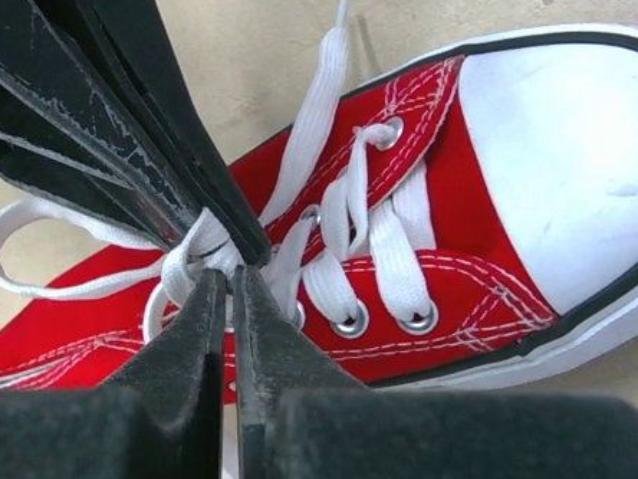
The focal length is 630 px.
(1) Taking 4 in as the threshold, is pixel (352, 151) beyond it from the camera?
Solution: yes
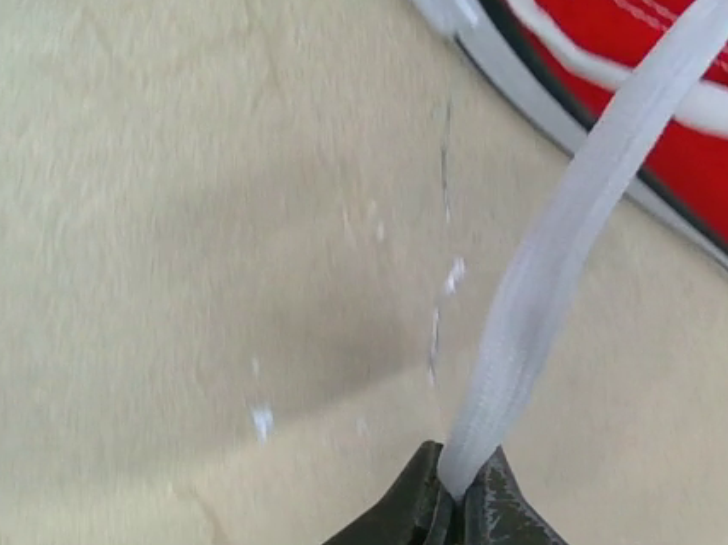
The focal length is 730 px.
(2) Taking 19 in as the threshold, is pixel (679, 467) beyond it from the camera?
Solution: no
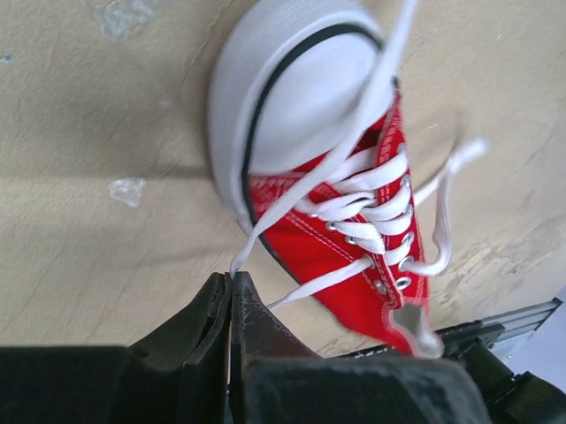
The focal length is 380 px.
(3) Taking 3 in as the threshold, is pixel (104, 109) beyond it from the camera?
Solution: yes
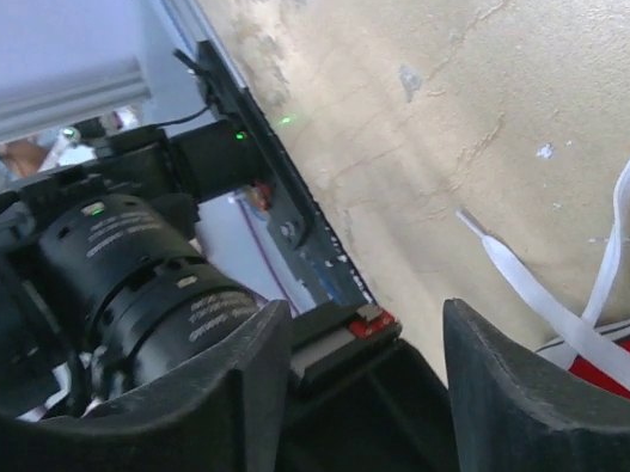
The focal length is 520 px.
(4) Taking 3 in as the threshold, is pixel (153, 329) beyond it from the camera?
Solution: yes
